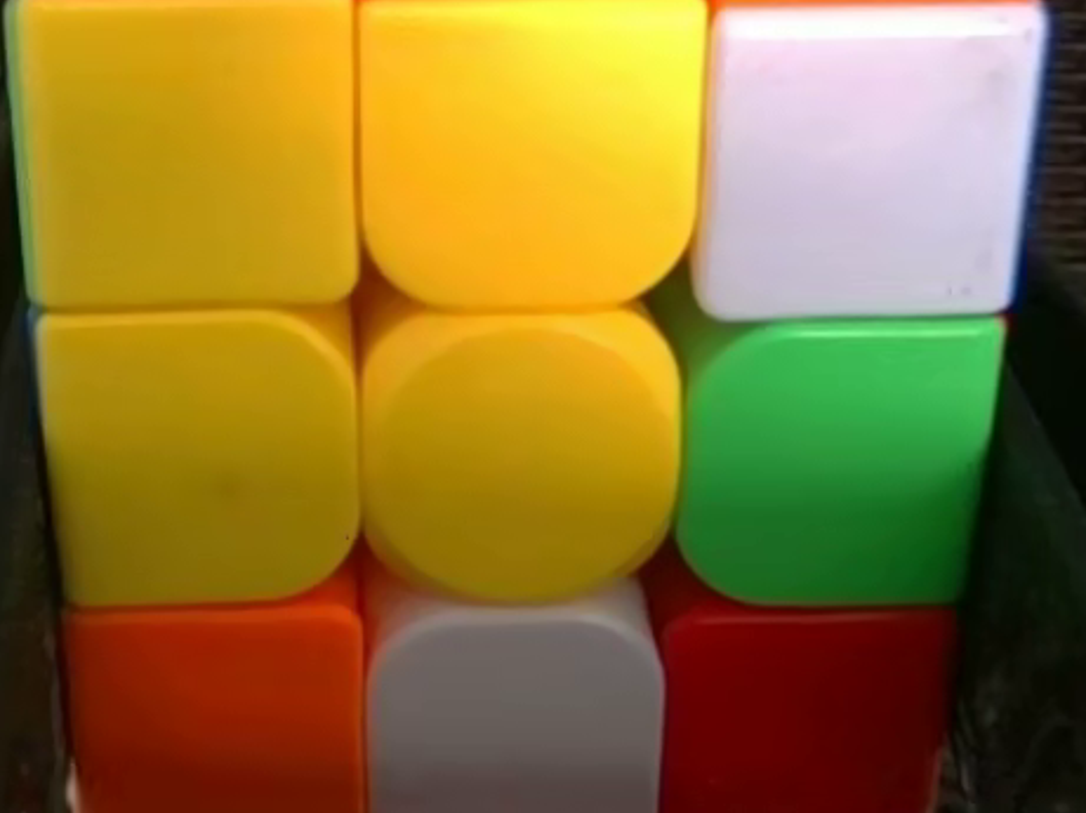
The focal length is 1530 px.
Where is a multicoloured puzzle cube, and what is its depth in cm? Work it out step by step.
Pixel: (514, 345)
Edges: (39, 365), (1000, 349)
Apparent size = √((1000 − 39)² + (365 − 349)²) = 961 px
Real size ≈ 6.0 cm
Depth = focal length × real size ÷ apparent size = 1530 × 6.0 ÷ 961 = 9.6 cm
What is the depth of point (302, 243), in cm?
9.2
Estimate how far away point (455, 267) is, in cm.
9.3
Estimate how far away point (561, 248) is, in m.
0.092
